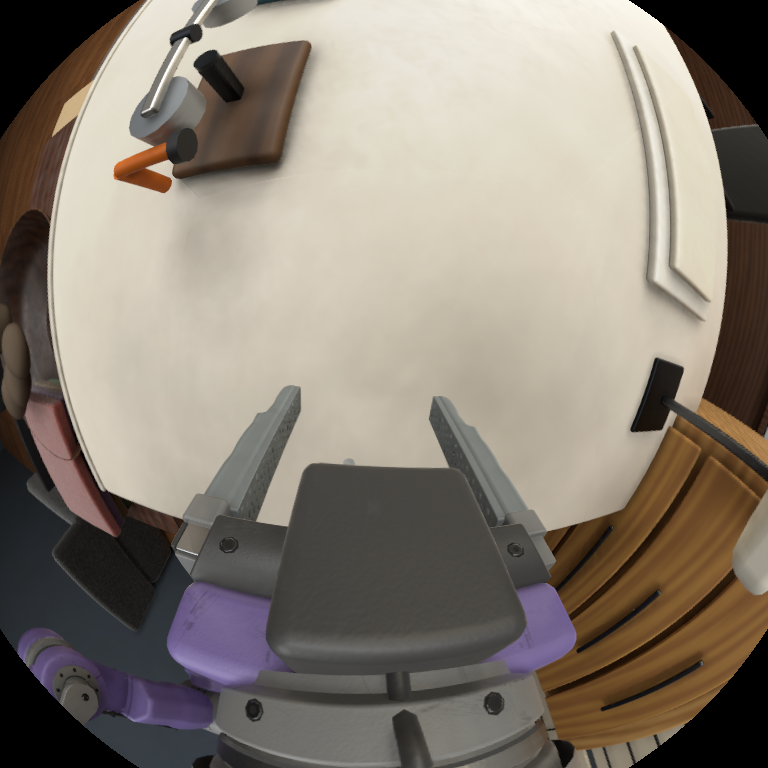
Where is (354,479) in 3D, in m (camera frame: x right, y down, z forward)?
(-0.005, 0.016, 0.045)

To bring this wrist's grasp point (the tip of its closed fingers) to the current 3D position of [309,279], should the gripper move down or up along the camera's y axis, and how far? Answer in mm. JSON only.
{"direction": "up", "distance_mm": 97}

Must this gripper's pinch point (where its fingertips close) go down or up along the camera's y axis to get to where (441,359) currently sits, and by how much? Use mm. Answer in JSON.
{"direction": "up", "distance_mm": 34}

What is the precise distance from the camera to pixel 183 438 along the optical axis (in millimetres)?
252

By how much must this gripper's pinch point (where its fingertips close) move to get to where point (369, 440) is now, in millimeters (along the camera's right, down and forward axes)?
(-3, 43, 96)

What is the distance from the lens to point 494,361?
242mm

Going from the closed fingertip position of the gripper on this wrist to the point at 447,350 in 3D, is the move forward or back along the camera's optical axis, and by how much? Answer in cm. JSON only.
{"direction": "forward", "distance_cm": 6.8}

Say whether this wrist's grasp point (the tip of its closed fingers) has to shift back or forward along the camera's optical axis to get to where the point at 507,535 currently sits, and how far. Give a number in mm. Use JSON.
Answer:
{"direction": "back", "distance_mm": 110}

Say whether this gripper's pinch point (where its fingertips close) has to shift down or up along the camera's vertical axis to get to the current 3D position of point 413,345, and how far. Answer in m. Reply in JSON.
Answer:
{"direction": "up", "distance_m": 0.045}

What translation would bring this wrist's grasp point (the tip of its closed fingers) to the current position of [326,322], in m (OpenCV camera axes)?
(-0.037, -0.063, 0.052)

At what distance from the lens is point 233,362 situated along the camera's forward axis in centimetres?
22.6

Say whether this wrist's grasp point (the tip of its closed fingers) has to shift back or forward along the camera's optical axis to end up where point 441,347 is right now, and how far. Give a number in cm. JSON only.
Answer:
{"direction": "forward", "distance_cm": 6.6}

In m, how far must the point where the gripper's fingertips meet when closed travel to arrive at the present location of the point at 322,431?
0.107

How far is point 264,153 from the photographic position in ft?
0.481

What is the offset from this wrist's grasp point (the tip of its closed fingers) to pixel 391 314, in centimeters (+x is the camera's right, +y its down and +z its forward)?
(1.7, -6.9, 5.3)

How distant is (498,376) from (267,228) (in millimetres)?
246

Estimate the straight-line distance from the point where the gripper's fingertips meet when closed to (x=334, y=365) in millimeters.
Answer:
79

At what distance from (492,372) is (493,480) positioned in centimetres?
17.1

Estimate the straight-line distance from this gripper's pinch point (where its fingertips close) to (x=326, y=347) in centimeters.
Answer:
8.3

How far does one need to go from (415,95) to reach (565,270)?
21.8cm
